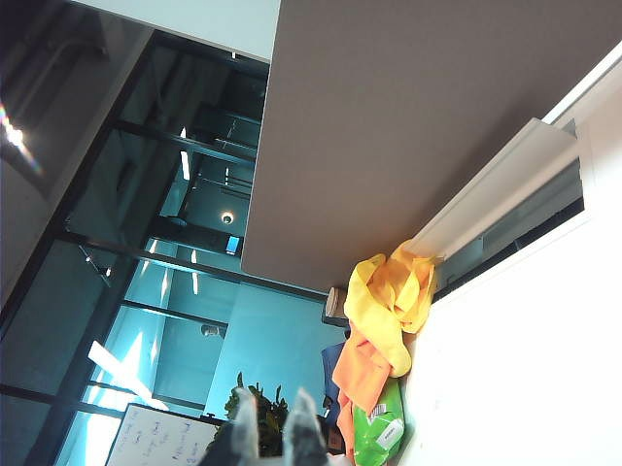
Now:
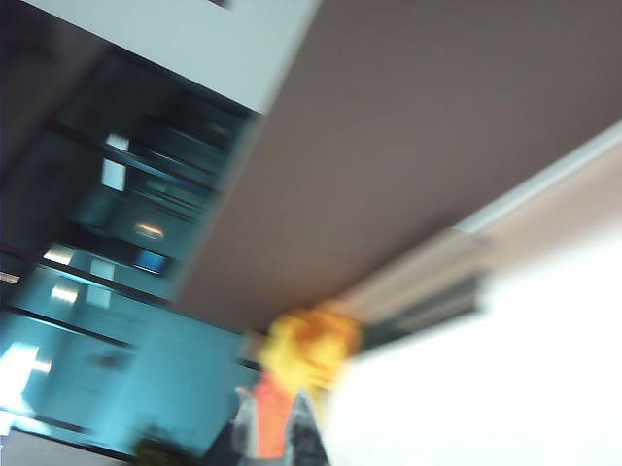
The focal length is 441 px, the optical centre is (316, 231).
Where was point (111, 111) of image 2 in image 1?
[168, 104]
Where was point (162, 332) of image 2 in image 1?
[248, 306]
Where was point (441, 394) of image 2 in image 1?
[539, 314]
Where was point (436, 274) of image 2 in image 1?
[517, 183]
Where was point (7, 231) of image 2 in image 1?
[97, 231]
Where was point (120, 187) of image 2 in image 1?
[189, 176]
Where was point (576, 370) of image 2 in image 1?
out of view
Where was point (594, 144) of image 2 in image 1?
out of view
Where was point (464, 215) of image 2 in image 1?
[542, 103]
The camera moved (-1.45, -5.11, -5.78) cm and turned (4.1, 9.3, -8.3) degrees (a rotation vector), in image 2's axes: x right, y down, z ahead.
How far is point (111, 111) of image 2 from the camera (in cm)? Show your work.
In image 1: (168, 104)
Lens distortion: small
Corrected for the turn = (168, 104) rotated by (-4.1, -9.3, 8.3) degrees = (107, 104)
Parallax in y = 104 − 111 = -7 px, too small to triangulate
Depth ≈ 452.7 cm
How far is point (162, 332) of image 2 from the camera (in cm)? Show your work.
In image 1: (248, 306)
Lens distortion: small
Corrected for the turn = (248, 306) rotated by (-4.1, -9.3, 8.3) degrees = (158, 326)
Parallax in y = 326 − 332 = -6 px, too small to triangulate
Depth ≈ 301.2 cm
